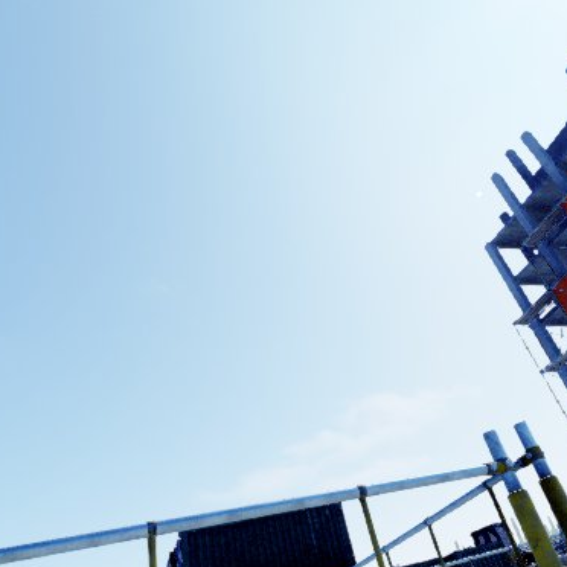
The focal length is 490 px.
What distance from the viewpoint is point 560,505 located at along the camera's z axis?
168 centimetres

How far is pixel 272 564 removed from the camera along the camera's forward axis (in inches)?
673

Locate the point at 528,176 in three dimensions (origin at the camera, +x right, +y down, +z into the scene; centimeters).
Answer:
(2113, -921, 4032)

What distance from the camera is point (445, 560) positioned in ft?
64.5

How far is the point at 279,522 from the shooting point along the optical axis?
59.2 feet

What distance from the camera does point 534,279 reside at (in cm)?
3716

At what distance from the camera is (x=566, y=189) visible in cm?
3226

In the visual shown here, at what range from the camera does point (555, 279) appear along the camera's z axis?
3786cm

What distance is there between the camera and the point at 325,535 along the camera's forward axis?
18038 millimetres

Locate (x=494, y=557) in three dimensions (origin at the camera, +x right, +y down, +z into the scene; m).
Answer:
(8.84, 11.37, 19.49)

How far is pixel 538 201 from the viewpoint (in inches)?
1418

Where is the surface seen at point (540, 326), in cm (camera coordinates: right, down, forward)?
(1891, 318, 3421)
